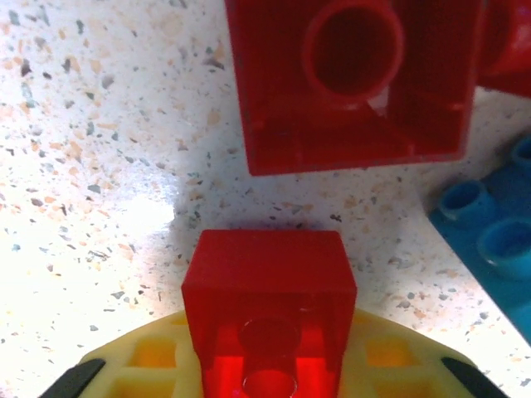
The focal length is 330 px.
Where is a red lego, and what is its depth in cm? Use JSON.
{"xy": [270, 294], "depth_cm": 5.9}
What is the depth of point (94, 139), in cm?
7.2
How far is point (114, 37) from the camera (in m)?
0.063
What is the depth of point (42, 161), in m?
0.075
